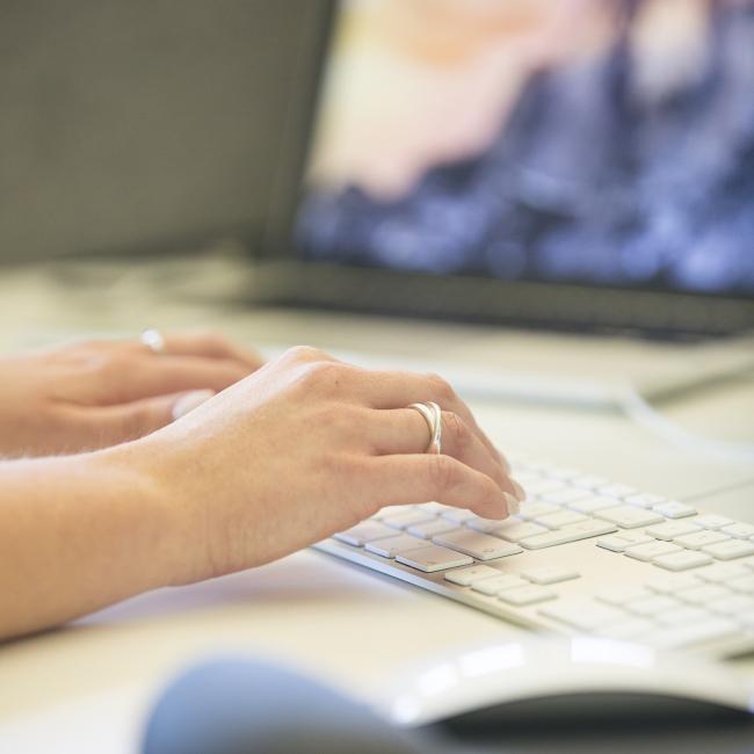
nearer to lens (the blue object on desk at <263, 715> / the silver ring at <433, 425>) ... the blue object on desk
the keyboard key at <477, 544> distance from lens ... 686 millimetres
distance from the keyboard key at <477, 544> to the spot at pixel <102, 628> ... 147 millimetres
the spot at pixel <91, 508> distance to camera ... 643 millimetres
